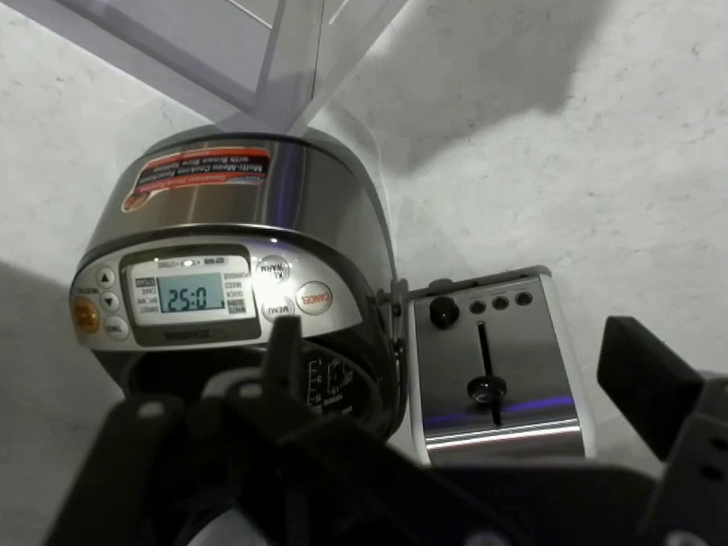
Query: Report the depth value at point (108, 288). (in centimeters) Reply in plain English.
Result: About 34.6 cm from the camera.
Query: How far from the camera would you say point (381, 187) is? (in centimeters) Reply in plain English.
Result: Roughly 49.4 cm.
Query: quick q: point (526, 202) farther from cam than point (599, 42)?
Result: Yep.
Query: how far point (502, 101) from point (435, 333)
(in centimeters) Reply in plain English.
Result: ~22.6 cm
Query: Please tell me the depth of point (299, 495) as seen from the camera. (in centimeters) Reply in plain English.
Result: Depth: 9.6 cm.
